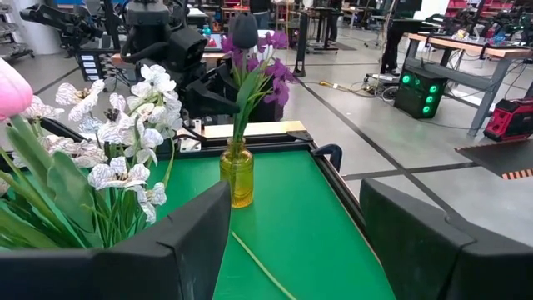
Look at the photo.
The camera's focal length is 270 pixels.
- How far the fingers are from the yellow vase at <236, 170> in inches?
= 15.1
- Say whether the arm needs to shift left or right to align with the loose green stem at <260, 266>.
= left
- Looking through the gripper camera, what's the vertical distance between the gripper's aim line and the loose green stem at <260, 266> in inches? Count up as positive.
= -10.0
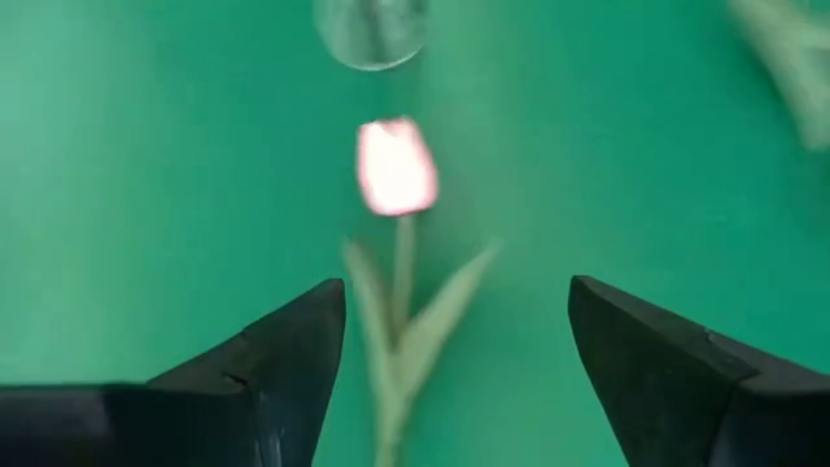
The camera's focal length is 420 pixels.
- How far the fingers are from the pink-bud flower at <394, 165> in inches?
= 4.0
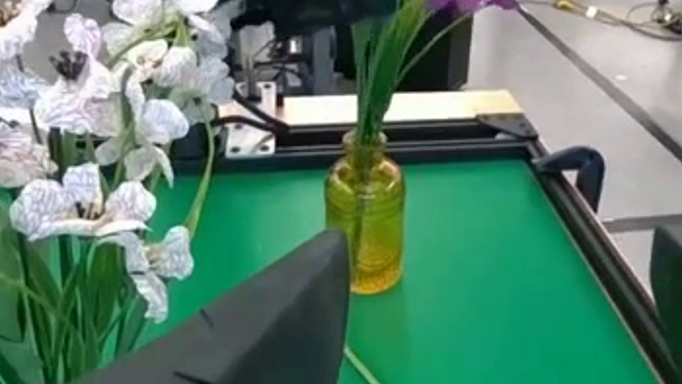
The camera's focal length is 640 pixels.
- How far the fingers are from the small yellow vase at <365, 213> in inches?
= 15.2
